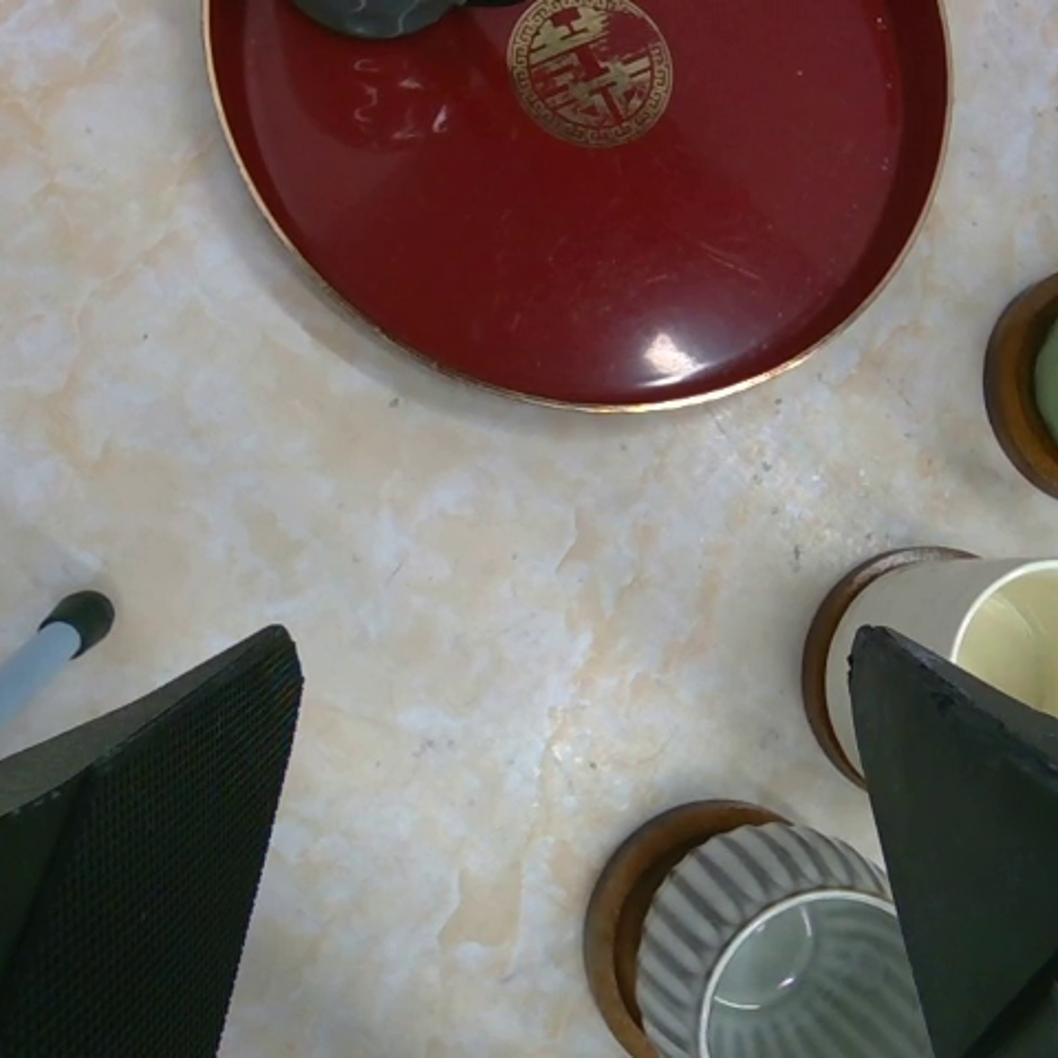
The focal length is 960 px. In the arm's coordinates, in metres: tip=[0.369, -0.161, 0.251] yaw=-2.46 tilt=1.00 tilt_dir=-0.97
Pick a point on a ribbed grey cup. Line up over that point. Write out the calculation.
Ribbed grey cup: at (768, 871)
Where the gripper would land: (500, 649)
Error right in the picture ≈ 0.085 m
Error up in the picture ≈ -0.073 m
Picture right, in the arm's axes = (cos(yaw), sin(yaw)) = (cos(-2.46), sin(-2.46)) = (-0.777, -0.630)
Picture up, in the arm's axes = (-sin(yaw), cos(yaw)) = (0.630, -0.777)
Move = error right × picture right + error up × picture up = 0.085 × (-0.777, -0.630) + (-0.073) × (0.630, -0.777) = (-0.112, 0.003) m
New position = tip + move = (0.369, -0.161) + (-0.112, 0.003) = (0.257, -0.158) m
Distance to move = √((-0.112)² + 0.003²) = 0.112 m
Lined up before moving (within 0.02 m)? 0.112 ≥ 0.02, so no
